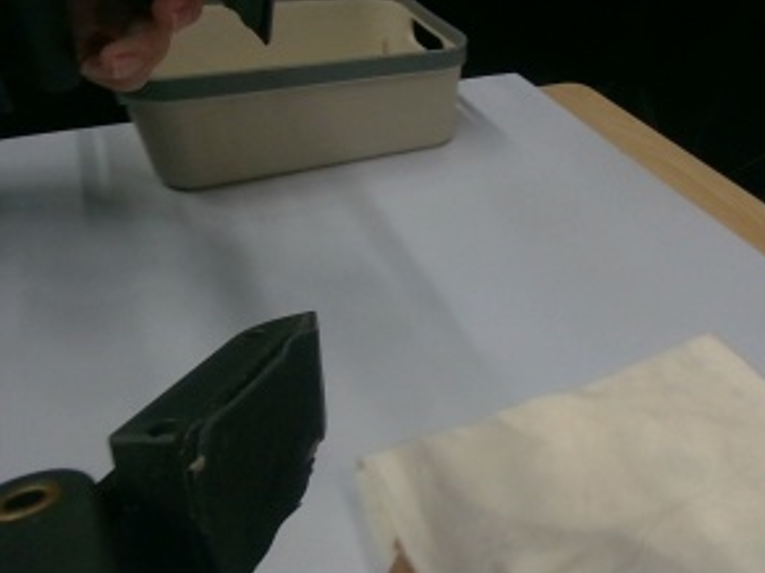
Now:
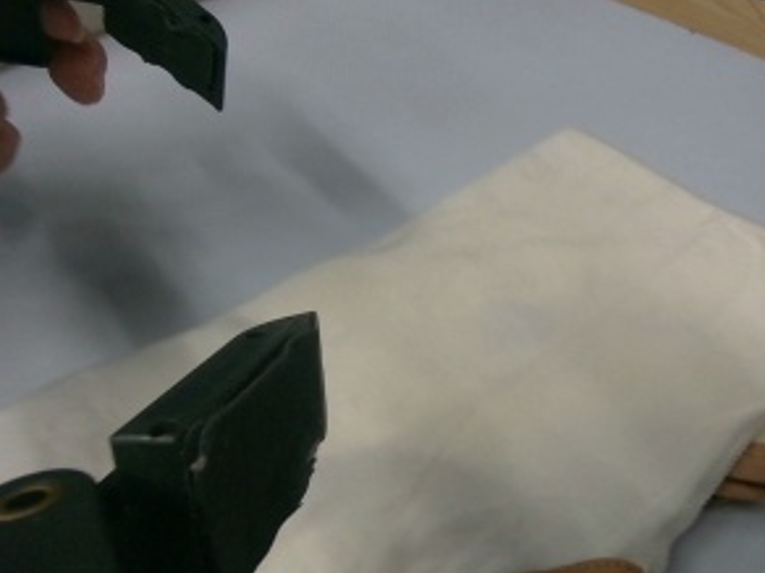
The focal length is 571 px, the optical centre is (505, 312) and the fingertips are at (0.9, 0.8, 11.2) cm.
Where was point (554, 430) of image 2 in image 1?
[710, 542]
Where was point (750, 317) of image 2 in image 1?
out of view
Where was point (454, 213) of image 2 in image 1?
[636, 379]
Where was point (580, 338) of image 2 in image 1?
[723, 487]
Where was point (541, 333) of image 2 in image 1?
[698, 478]
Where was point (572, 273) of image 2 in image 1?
[716, 441]
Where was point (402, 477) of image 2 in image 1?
[624, 551]
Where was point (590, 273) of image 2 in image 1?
[728, 444]
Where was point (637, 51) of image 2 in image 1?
[749, 280]
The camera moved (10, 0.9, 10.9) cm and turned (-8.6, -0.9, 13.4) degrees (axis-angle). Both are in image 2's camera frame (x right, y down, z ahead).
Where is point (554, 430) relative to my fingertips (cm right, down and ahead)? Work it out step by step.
Match in image 1: (710, 542)
Lens distortion: small
With the camera's turn undone = (710, 542) rotated by (8.6, 0.9, -13.4) degrees = (748, 397)
Parallax in x = 748 - 554 = 194 px
Pixels from centre = 748 - 505 = 243 px
Depth = (focal length * move right - pixels from centre * move ahead) / parallax = (571 * 10 - 243 * 10.9) / 194 = (5710 - 2648.7) / 194 = 3061.3 / 194 = 15.8 cm
Right of the camera = (x - centre x) * depth / focal length = (554 - 505) * 15.8 / 571 = 1.4 cm
Down from the camera = (y - centre y) * depth / focal length = (430 - 312) * 15.8 / 571 = 3.3 cm
From the fingertips = (right, down, depth) - fingertips = (1.4, 3.3, 15.8) - (0.9, 0.8, 11.2) = (0.5, 2.5, 4.6) cm
Between the fingers? no
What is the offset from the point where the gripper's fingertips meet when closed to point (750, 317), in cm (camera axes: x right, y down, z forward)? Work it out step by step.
Match in image 1: out of view, so can't triangulate
Depth by eye ≈ 17.1 cm
Right of the camera = (x - centre x) * depth / focal length = (750 - 505) * 17.1 / 571 = 7.3 cm
Down from the camera = (y - centre y) * depth / focal length = (317 - 312) * 17.1 / 571 = 0.1 cm
From the fingertips = (right, down, depth) - fingertips = (7.3, 0.1, 17.1) - (0.9, 0.8, 11.2) = (6.4, -0.7, 5.9) cm
Between the fingers? no
